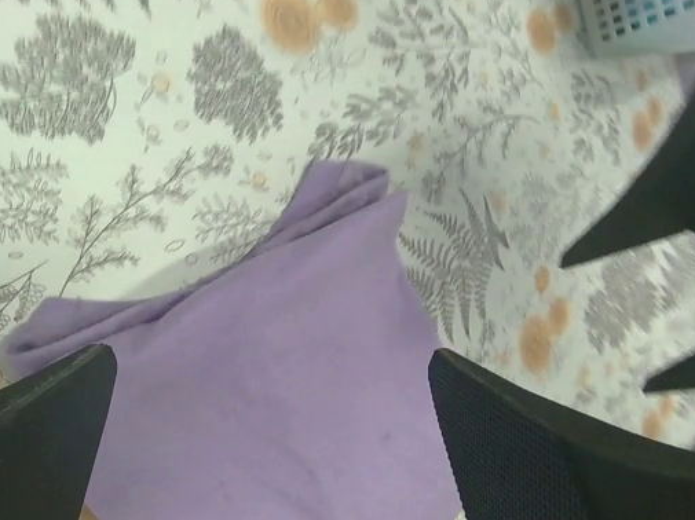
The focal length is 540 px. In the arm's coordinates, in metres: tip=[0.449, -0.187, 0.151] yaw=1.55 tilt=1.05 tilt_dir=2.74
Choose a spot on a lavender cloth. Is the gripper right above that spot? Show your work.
Lavender cloth: at (273, 483)
Spot straight below the gripper: (120, 346)
Offset right in the image ~ 0.089 m
Offset up in the image ~ -0.078 m
Image right, in the arm's axes = (cos(yaw), sin(yaw)) = (cos(1.55), sin(1.55)) = (0.021, 1.000)
Image up, in the arm's axes = (-sin(yaw), cos(yaw)) = (-1.000, 0.021)
Move = offset right * image right + offset up * image up = 0.089 * (0.021, 1.000) + (-0.078) * (-1.000, 0.021) = (0.080, 0.087) m
Goal = tip + move = (0.449, -0.187) + (0.080, 0.087) = (0.529, -0.100) m
Length of the move = sqrt(0.080**2 + 0.087**2) = 0.118 m
Lined up (within 0.02 m)? 0.118 >= 0.02, so no
